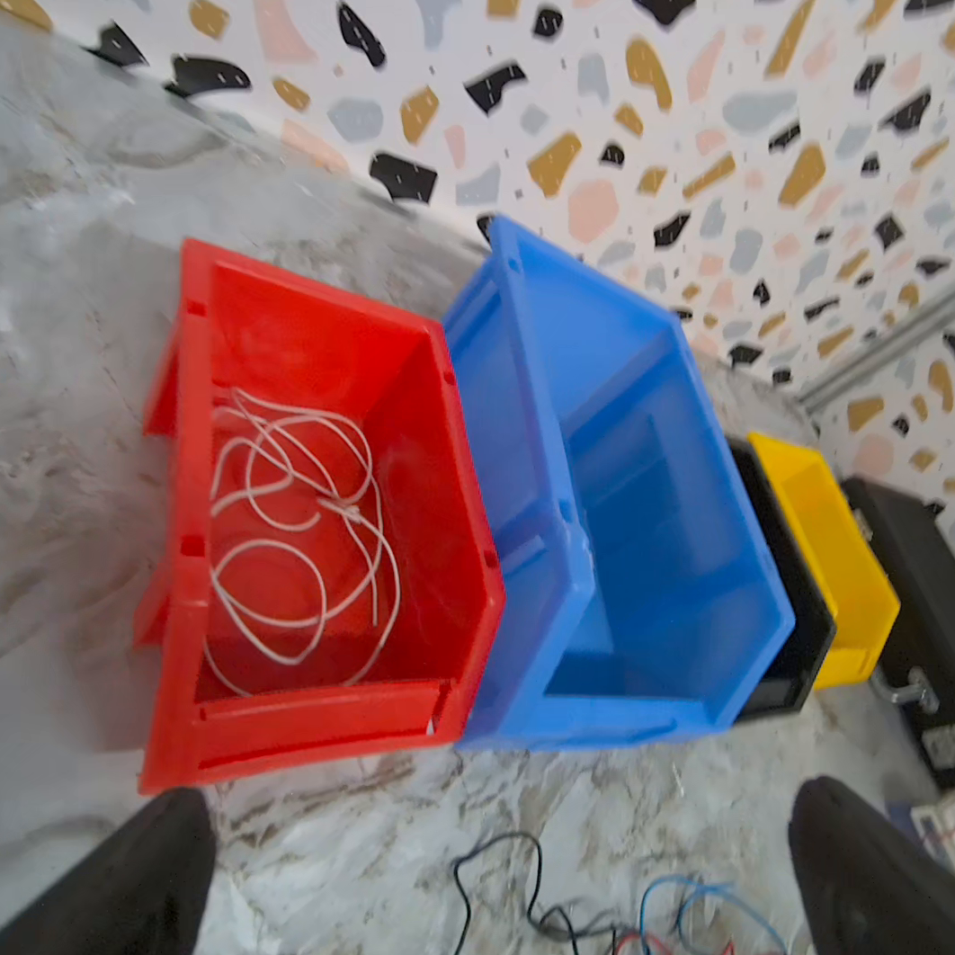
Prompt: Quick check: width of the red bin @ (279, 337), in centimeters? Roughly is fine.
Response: Just about 12 cm.

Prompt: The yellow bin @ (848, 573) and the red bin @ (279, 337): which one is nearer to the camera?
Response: The red bin is the nearer one.

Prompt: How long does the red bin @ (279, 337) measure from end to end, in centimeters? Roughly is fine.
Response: About 18 cm.

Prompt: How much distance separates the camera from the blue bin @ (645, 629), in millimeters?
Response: 365 mm from the camera.

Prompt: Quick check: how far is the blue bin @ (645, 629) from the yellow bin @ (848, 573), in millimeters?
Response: About 244 mm.

